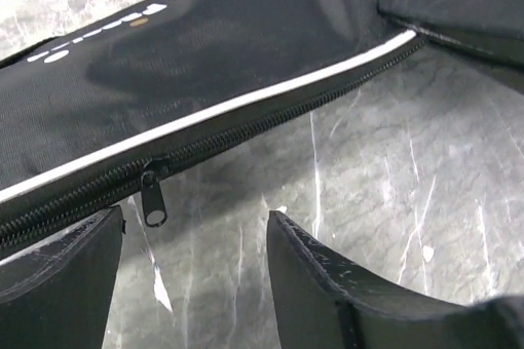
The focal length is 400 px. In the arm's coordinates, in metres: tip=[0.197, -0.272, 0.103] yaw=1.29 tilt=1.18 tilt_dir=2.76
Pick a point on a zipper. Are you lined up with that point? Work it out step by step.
Zipper: at (142, 175)
Where the gripper would land if it went straight down: (162, 242)
Offset right in the image ≈ -0.020 m
Offset up in the image ≈ 0.015 m
Image right, in the arm's axes = (cos(yaw), sin(yaw)) = (cos(1.29), sin(1.29)) = (0.277, 0.961)
Image up, in the arm's axes = (-sin(yaw), cos(yaw)) = (-0.961, 0.277)
Move = offset right * image right + offset up * image up = -0.020 * (0.277, 0.961) + 0.015 * (-0.961, 0.277) = (-0.020, -0.015) m
Target = tip + move = (0.197, -0.272) + (-0.020, -0.015) = (0.177, -0.287) m
Length of the move = sqrt((-0.020)^2 + (-0.015)^2) = 0.025 m
Lined up (within 0.02 m)? 0.025 >= 0.02, so no
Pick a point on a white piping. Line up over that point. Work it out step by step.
White piping: at (395, 43)
Where the gripper would land if it went straight down: (162, 242)
Offset right in the image ≈ 0.072 m
Offset up in the image ≈ 0.068 m
Image right, in the arm's axes = (cos(yaw), sin(yaw)) = (cos(1.29), sin(1.29)) = (0.277, 0.961)
Image up, in the arm's axes = (-sin(yaw), cos(yaw)) = (-0.961, 0.277)
Move = offset right * image right + offset up * image up = 0.072 * (0.277, 0.961) + 0.068 * (-0.961, 0.277) = (-0.045, 0.088) m
Target = tip + move = (0.197, -0.272) + (-0.045, 0.088) = (0.152, -0.184) m
Length of the move = sqrt((-0.045)^2 + 0.088^2) = 0.099 m
Lined up already (within 0.02 m)? 0.099 >= 0.02, so no
